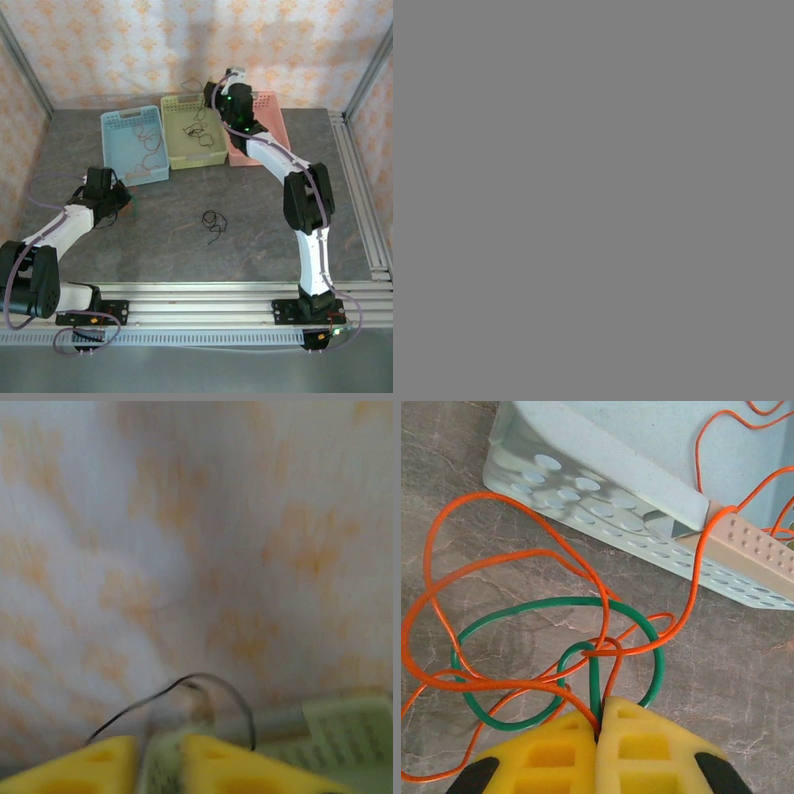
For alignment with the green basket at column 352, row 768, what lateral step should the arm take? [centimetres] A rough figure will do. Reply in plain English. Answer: 16 centimeters right.
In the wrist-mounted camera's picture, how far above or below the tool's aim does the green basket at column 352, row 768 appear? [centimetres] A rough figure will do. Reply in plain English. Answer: Looks like 19 centimeters down.
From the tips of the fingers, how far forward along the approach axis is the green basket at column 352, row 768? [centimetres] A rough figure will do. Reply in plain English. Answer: 16 centimeters along the approach axis.
